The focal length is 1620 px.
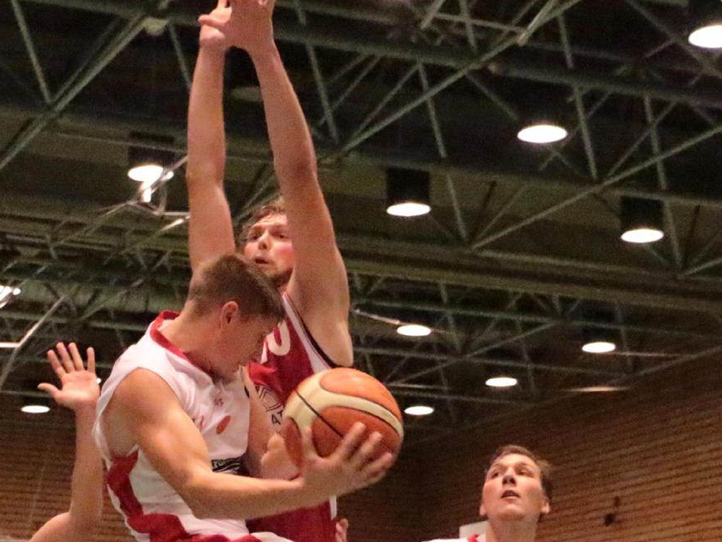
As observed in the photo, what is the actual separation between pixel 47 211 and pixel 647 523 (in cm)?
1015

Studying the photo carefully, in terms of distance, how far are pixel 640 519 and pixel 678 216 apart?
5.40 meters

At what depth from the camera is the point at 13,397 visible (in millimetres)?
25390

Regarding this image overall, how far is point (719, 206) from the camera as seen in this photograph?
16.3 metres

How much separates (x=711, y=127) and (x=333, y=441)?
38.2ft

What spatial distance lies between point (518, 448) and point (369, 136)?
261 inches

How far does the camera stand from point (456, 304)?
20274 mm

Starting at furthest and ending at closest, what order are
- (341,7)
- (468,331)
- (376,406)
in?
1. (468,331)
2. (341,7)
3. (376,406)

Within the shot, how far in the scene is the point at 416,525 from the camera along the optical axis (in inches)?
1085

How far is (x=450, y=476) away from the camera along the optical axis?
26936 millimetres

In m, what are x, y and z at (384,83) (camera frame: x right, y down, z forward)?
(0.22, -1.82, 15.75)

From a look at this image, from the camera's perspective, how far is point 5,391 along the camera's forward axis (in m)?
20.5

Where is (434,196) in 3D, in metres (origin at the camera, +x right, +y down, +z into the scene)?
(0.81, -0.82, 17.79)

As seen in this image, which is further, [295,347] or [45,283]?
[45,283]

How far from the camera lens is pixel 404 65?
51.3 ft

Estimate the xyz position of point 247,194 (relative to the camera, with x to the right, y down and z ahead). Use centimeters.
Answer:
(-114, -77, 1633)

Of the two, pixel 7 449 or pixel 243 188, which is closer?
pixel 243 188

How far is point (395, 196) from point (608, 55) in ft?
8.72

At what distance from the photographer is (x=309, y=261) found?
17.3 feet

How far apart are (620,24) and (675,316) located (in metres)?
7.46

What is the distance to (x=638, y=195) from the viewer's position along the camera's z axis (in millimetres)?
15931

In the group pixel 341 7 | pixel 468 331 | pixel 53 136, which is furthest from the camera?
pixel 468 331

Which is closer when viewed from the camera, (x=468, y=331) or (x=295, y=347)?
(x=295, y=347)
